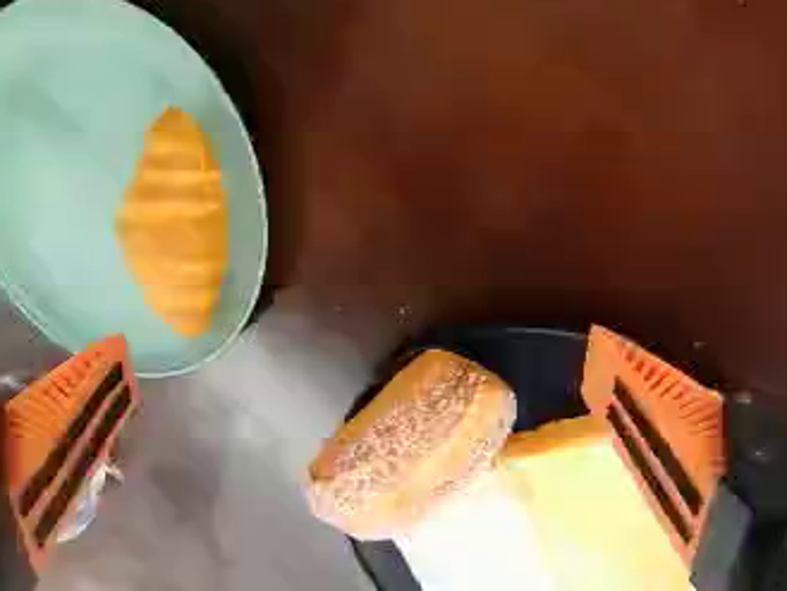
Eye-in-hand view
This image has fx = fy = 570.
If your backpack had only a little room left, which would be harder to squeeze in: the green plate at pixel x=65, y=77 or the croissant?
the green plate
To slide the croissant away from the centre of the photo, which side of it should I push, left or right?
right
